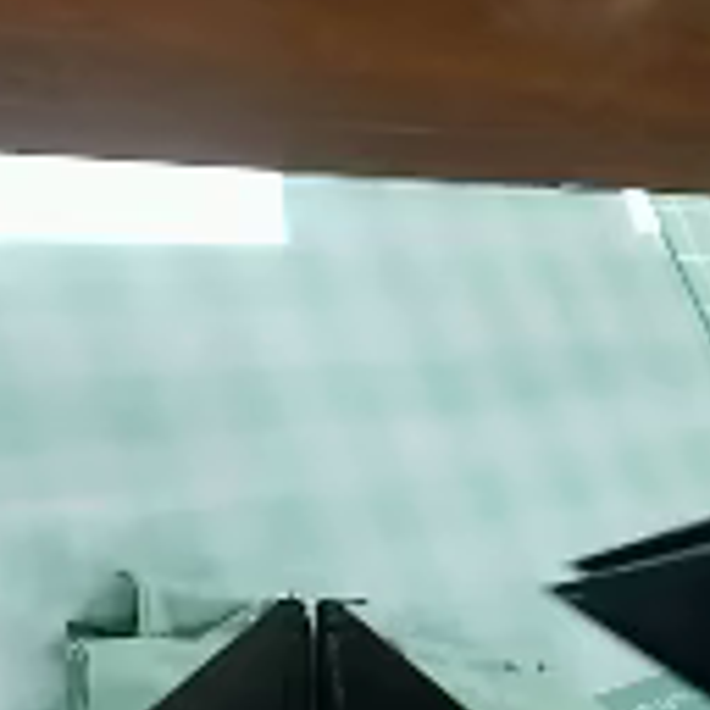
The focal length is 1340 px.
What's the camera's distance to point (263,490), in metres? about 0.723 metres
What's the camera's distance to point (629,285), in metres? about 1.035 metres
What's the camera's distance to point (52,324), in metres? about 0.694 metres
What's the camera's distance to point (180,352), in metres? about 0.736 metres
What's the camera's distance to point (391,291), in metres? about 0.866 metres
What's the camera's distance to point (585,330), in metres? about 0.971 metres
